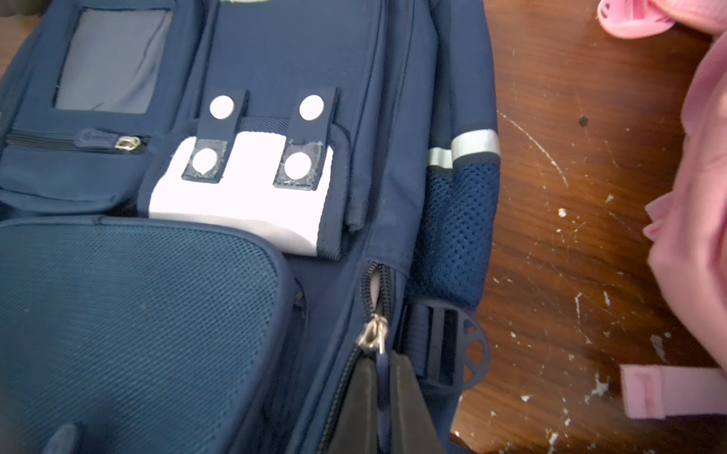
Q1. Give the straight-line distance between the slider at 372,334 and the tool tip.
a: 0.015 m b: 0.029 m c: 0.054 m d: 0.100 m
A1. a

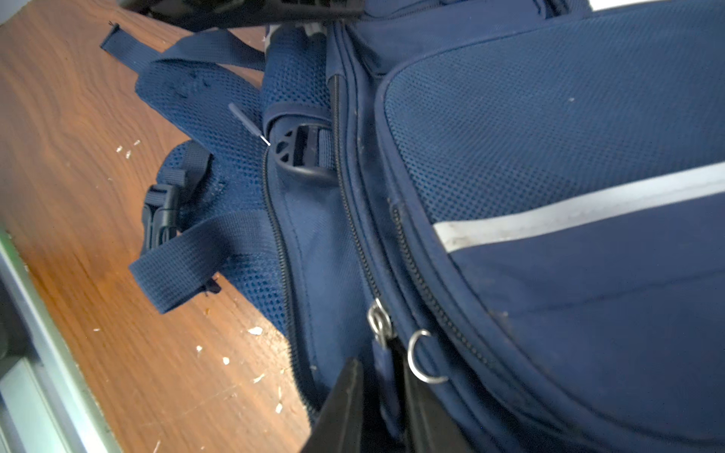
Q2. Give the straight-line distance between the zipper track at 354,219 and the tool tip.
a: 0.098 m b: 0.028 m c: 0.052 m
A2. c

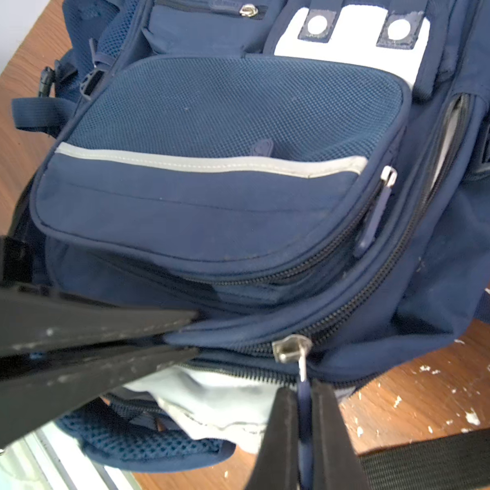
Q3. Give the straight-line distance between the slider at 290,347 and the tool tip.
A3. 0.016 m

